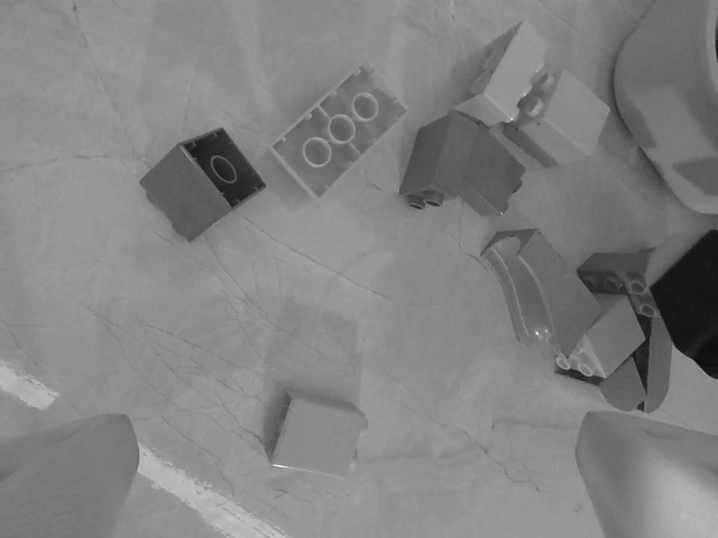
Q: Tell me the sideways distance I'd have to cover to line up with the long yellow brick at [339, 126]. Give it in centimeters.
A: left 0.6 cm
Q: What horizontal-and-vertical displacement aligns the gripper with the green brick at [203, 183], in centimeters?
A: left 5.7 cm / up 2.9 cm
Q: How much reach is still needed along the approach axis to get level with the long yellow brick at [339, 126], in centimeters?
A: 13.7 cm
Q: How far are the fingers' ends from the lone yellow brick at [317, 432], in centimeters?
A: 11.6 cm
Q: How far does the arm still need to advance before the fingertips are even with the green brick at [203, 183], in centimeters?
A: 9.6 cm
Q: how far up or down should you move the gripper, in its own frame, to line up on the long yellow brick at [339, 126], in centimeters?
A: up 4.4 cm
